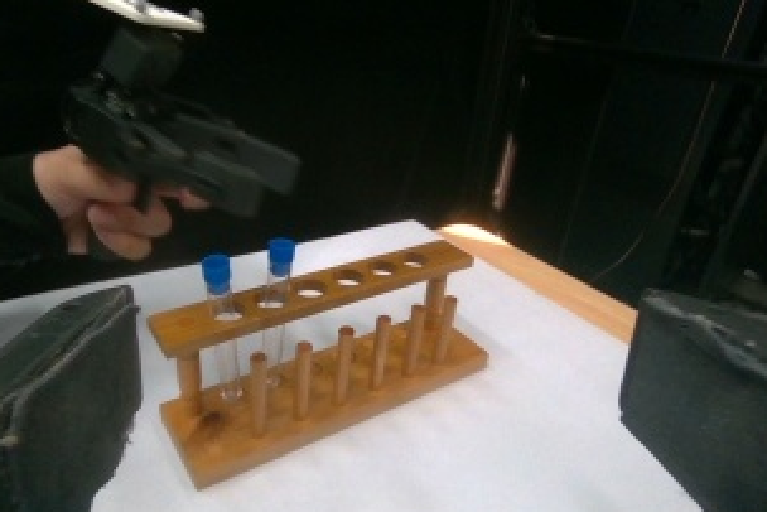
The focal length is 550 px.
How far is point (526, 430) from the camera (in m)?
0.38
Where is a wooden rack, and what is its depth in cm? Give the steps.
Position in the image: (346, 382)
Edge pixels: (161, 405), (451, 328)
Apparent span = sqrt((451 - 161)**2 + (405 - 328)**2) = 300 px
Actual span ~ 20.9 cm
Depth = focal length * actual span / apparent span = 550 * 20.9 / 300 = 38.3 cm
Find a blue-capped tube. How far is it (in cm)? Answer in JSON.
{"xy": [215, 263], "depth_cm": 31.2}
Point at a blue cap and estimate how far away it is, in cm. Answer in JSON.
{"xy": [283, 248], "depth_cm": 32.8}
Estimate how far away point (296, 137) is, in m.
1.33
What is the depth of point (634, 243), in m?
1.46
